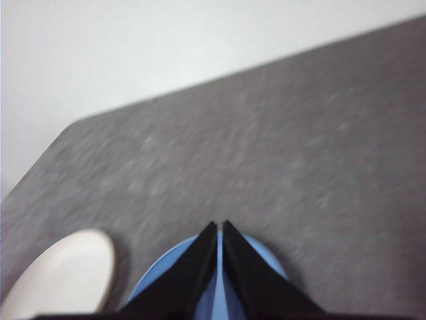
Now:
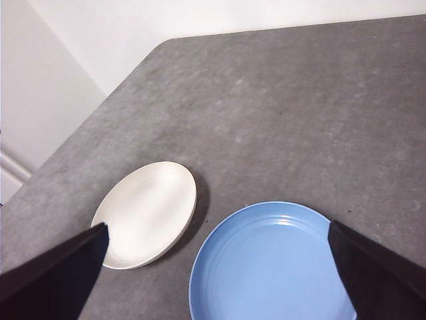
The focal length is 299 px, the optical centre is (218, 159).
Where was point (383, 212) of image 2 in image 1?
[295, 216]
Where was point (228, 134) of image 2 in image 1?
[143, 188]
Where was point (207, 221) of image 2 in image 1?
[130, 283]
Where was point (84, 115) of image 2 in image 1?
out of view
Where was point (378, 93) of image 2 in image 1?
[268, 120]
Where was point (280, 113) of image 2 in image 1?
[190, 157]
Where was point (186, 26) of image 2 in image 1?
[91, 104]
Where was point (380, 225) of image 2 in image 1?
[295, 229]
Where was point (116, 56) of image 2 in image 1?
[24, 148]
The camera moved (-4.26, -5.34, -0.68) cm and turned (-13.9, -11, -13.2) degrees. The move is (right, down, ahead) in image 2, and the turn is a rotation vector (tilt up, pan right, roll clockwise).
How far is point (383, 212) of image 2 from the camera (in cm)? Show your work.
Same point in image 1: (295, 216)
Lens distortion: small
With the camera's turn undone = (295, 216) rotated by (13.9, 11, 13.2) degrees = (349, 168)
Parallax in y = 168 − 212 = -44 px
Pixels from centre = 168 − 159 = 9 px
Depth = (focal length × move down − pixels from centre × move ahead) ÷ parallax = (299 × (-5.34) − 9 × (-0.68)) ÷ (-44) = (-1596.66 − (-6.12)) ÷ (-44) = -1590.54 ÷ (-44) = 36.1 cm
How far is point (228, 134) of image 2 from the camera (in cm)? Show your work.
Same point in image 1: (143, 188)
Lens distortion: small
With the camera's turn undone = (143, 188) rotated by (13.9, 11, 13.2) degrees = (205, 105)
Parallax in y = 105 − 134 = -29 px
Pixels from centre = 105 − 159 = -54 px
Depth = (focal length × move down − pixels from centre × move ahead) ÷ parallax = (299 × (-5.34) − (-54) × (-0.68)) ÷ (-29) = (-1596.66 − 36.72) ÷ (-29) = -1633.38 ÷ (-29) = 56.3 cm
